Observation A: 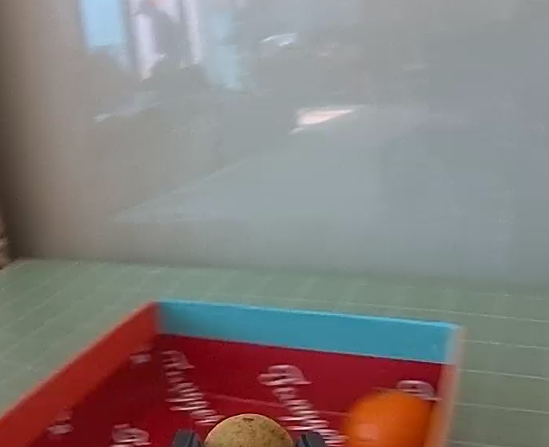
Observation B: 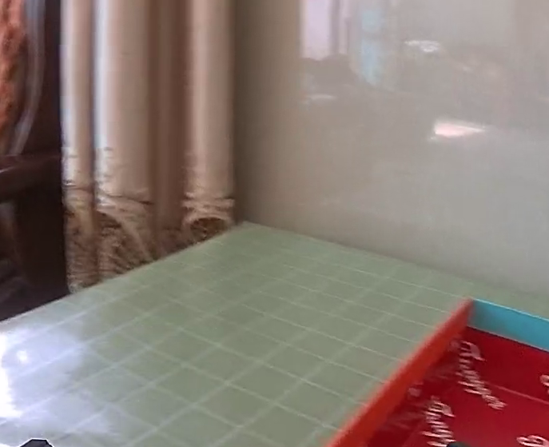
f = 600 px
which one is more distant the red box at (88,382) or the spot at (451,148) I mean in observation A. The spot at (451,148).
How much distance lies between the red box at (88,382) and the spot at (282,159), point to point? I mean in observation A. Estimated: 30.5 cm.
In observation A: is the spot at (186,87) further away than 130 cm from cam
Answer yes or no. no
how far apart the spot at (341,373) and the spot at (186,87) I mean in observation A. Roughly 34.6 cm.
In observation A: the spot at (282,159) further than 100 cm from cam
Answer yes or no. no
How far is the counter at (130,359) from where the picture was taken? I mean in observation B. Estimated at 40.1 cm.
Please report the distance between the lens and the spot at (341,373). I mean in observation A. It's roughly 29.5 cm from the lens.
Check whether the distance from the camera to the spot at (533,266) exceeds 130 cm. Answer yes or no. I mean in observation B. no
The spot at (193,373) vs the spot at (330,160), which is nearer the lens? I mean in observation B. The spot at (193,373).
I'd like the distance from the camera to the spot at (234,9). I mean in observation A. Looks like 50.8 cm.
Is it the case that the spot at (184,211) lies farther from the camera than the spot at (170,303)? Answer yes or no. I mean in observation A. yes
